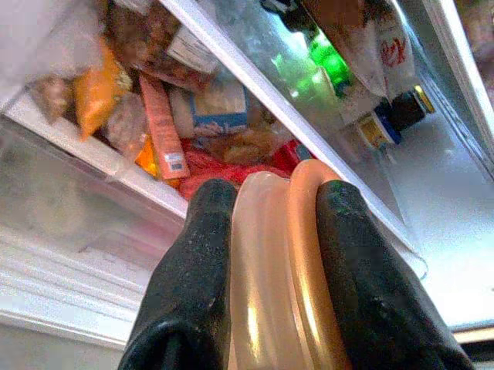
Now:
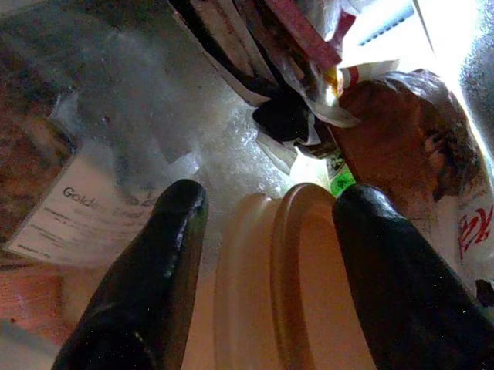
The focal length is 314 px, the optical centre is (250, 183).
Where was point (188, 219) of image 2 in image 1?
on the gripper
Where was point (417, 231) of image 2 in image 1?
on the gripper
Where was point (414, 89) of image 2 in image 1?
out of view
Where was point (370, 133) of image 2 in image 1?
out of view
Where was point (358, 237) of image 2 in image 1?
on the gripper
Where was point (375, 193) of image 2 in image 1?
on the gripper
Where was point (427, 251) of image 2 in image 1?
on the gripper
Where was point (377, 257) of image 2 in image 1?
on the gripper
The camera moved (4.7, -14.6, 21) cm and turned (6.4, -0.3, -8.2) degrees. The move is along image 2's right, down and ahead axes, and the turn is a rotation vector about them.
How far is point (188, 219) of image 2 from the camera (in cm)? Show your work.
Match in image 1: it moves with the camera, so can't triangulate
Estimated depth: about 7.7 cm
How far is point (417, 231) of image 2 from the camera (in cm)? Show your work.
Match in image 1: it moves with the camera, so can't triangulate
Estimated depth: about 7.2 cm
